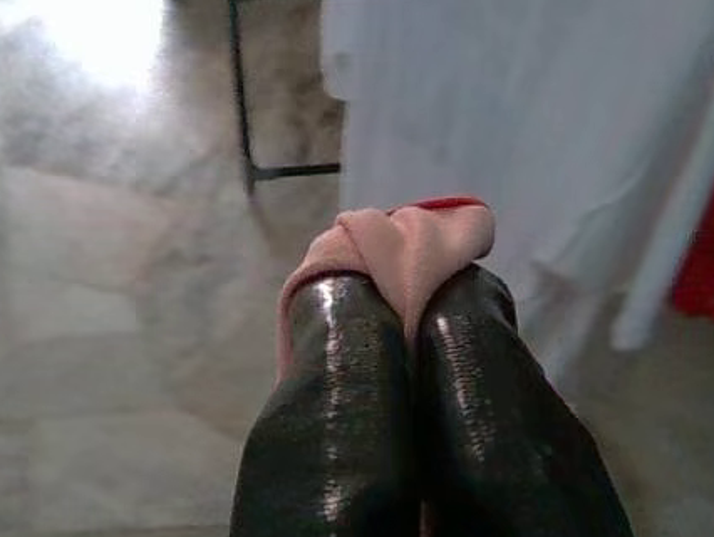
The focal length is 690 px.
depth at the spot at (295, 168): 1015mm
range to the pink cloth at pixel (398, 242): 82mm
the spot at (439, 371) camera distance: 68mm
